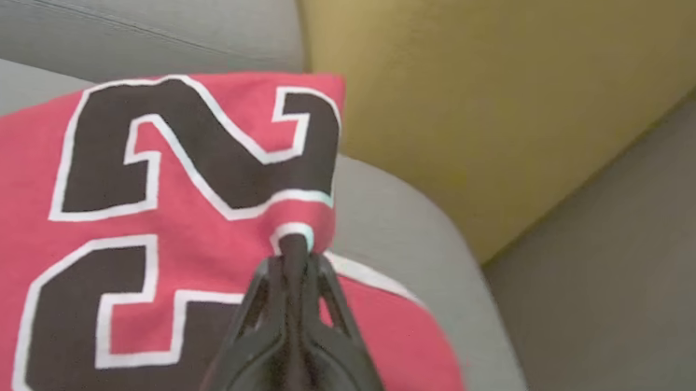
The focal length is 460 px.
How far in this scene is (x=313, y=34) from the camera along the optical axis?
58.6 centimetres

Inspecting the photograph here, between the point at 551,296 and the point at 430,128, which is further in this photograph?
the point at 551,296

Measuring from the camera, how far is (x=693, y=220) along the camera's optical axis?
46.1 cm

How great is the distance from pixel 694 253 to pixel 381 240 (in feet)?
1.081

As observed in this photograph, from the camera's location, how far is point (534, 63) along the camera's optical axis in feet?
1.385

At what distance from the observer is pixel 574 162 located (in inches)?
20.39

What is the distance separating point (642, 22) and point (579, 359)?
34.7 centimetres

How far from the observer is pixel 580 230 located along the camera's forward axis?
55.1 centimetres

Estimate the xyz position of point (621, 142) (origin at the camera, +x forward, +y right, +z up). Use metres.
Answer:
(0.505, 0.275, 0.053)

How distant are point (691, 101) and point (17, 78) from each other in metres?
0.566

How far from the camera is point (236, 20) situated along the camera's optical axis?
483 mm

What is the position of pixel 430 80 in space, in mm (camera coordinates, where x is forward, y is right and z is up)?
(428, 71, 101)

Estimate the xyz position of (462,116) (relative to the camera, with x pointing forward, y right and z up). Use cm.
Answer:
(45.3, 10.5, 7.3)

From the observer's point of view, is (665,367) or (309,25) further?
(309,25)

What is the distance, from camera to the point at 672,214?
1.560ft

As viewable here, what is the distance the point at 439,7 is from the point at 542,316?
38.8 cm

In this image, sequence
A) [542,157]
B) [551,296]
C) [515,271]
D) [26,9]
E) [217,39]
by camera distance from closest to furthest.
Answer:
[26,9] < [217,39] < [542,157] < [551,296] < [515,271]

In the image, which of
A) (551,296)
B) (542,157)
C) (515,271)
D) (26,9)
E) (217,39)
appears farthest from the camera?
(515,271)

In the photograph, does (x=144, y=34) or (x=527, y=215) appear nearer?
(x=144, y=34)

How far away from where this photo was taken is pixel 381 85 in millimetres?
445

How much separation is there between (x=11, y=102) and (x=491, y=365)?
332 millimetres

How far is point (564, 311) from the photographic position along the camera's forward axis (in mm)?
554

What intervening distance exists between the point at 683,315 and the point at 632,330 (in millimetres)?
48
